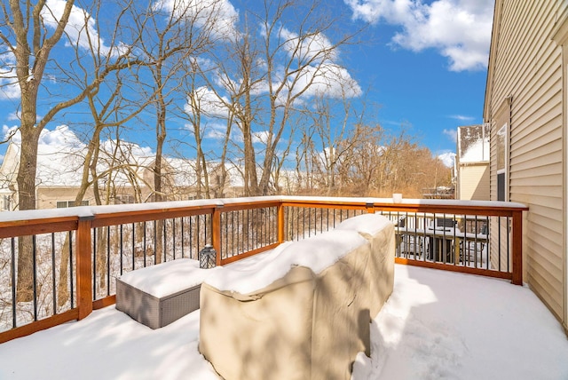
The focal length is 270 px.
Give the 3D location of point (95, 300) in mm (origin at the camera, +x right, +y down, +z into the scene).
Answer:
(-1638, 960, 2375)

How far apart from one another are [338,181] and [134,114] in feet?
30.0

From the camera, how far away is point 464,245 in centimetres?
372

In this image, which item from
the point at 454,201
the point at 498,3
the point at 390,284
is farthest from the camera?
the point at 498,3

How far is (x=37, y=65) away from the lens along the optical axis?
604 centimetres

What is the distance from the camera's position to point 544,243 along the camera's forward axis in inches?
107

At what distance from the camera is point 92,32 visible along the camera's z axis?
21.2ft

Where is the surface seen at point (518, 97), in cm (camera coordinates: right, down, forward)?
(323, -128, 377)

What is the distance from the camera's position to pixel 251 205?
397 centimetres

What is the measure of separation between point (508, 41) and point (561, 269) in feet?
12.8

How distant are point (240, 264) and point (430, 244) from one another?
525 cm

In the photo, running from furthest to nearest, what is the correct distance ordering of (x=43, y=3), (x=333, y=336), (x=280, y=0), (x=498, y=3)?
(x=280, y=0) > (x=43, y=3) > (x=498, y=3) > (x=333, y=336)

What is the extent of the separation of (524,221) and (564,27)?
2.15 meters

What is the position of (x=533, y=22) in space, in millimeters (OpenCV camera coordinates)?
(2874, -1925, 3146)

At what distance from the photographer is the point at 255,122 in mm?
10195

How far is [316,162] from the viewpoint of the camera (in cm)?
1390

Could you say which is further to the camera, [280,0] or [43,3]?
[280,0]

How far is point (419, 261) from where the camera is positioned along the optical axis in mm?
3727

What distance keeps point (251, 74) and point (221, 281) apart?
954 cm

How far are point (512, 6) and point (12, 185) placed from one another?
989 centimetres

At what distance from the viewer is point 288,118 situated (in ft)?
36.0

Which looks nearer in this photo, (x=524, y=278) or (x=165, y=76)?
(x=524, y=278)

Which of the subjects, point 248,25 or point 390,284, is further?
point 248,25
